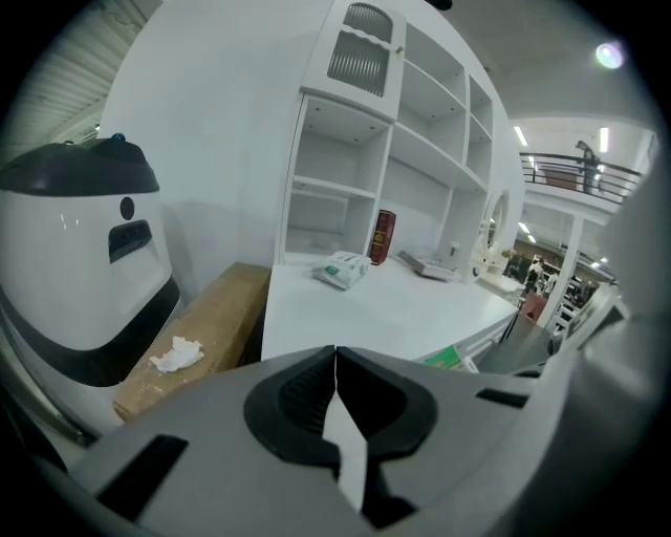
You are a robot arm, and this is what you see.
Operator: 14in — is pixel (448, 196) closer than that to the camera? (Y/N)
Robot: N
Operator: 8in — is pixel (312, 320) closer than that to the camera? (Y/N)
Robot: N
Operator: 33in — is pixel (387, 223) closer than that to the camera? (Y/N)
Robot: Y
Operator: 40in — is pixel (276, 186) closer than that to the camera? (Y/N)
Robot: Y
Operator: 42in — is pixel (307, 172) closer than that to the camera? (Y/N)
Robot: Y
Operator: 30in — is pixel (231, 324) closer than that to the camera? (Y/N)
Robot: Y
